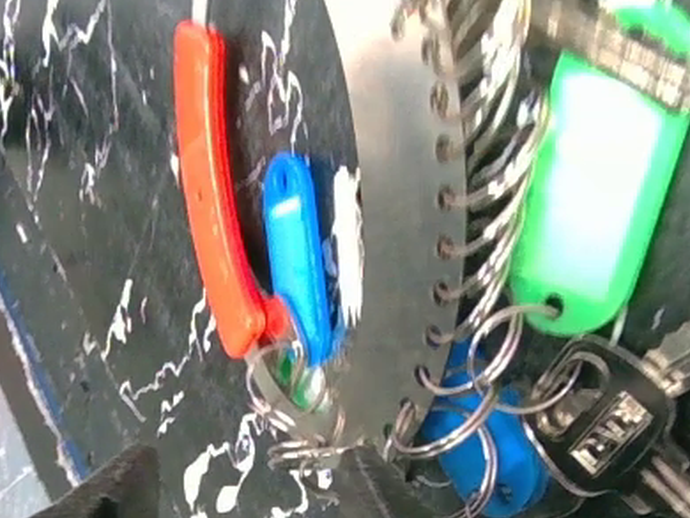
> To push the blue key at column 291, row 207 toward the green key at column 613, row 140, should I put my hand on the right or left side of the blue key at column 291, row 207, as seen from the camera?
left
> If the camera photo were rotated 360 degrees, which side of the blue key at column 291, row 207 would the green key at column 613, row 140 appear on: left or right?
right
